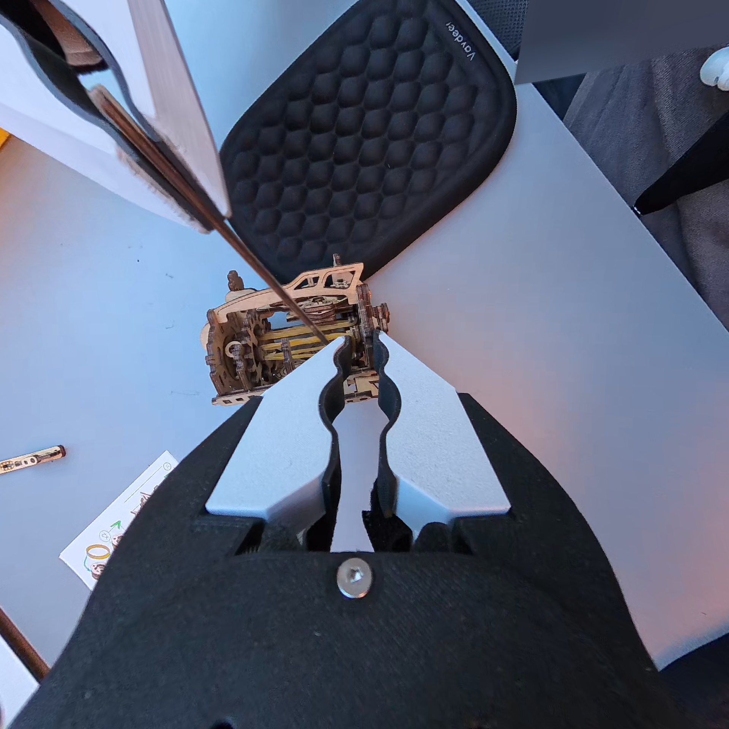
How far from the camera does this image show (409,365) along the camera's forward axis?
4.25 inches

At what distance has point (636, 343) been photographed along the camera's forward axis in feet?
0.632

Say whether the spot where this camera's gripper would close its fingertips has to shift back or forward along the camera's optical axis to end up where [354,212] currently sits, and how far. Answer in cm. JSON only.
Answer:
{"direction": "forward", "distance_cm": 3.5}

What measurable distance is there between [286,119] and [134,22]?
0.136 m

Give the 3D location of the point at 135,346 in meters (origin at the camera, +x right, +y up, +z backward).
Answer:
(-0.174, 0.013, -0.233)

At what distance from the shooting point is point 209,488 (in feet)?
0.224

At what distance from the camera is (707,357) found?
0.188 m

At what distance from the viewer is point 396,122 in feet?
0.592

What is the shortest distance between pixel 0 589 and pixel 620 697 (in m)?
0.449

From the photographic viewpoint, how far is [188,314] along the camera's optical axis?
225mm

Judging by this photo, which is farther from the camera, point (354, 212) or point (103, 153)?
point (354, 212)

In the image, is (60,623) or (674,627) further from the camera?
(60,623)

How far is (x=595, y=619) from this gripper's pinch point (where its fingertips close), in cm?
12.3

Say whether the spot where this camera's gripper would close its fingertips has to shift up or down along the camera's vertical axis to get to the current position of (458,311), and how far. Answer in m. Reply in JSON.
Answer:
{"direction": "up", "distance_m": 0.021}

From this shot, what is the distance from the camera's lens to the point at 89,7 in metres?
0.068

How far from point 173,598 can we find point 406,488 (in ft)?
0.148

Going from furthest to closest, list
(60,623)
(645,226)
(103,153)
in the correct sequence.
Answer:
(60,623) > (645,226) > (103,153)

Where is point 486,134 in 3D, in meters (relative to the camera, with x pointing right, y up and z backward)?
(0.069, 0.131, -0.174)

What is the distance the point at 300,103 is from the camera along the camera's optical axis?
0.184 m

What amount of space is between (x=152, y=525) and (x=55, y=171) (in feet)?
0.995

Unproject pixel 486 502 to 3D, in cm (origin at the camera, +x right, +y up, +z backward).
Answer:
(2.6, -2.9, -6.5)

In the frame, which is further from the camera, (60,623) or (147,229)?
(60,623)

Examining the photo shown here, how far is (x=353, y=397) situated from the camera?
154mm

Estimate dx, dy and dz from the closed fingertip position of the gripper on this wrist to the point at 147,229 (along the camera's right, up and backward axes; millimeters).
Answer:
(-157, 84, -70)

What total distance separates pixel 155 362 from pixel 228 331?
0.120m

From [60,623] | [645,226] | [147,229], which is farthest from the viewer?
[60,623]

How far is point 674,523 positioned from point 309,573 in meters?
0.268
